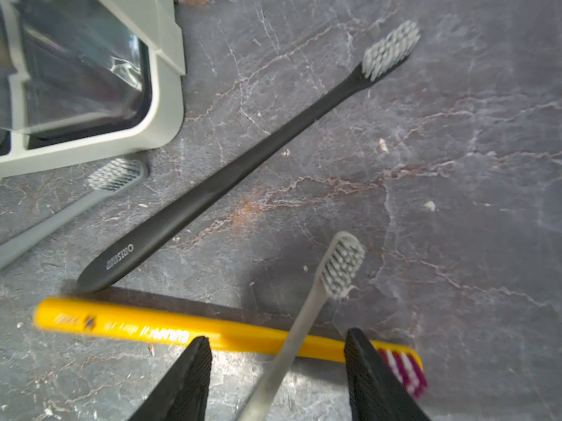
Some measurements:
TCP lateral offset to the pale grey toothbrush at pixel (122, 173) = left: 2.7 inches
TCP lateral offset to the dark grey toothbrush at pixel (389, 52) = right: 1.9 inches
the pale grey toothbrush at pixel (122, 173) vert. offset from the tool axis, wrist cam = up: 2.1 inches
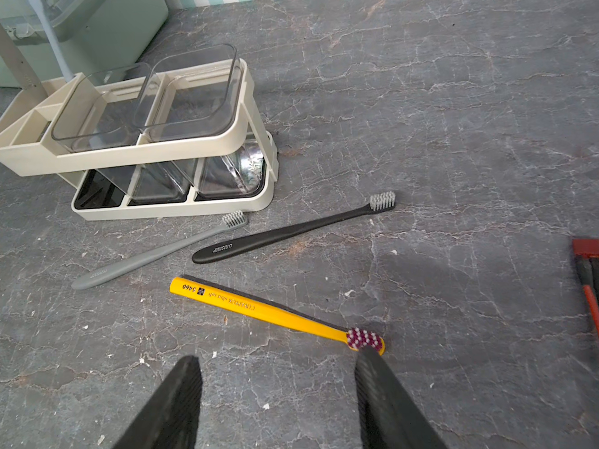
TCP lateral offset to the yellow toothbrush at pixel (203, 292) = left: 2.4 inches
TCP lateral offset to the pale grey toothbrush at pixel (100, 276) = left: 6.7 inches
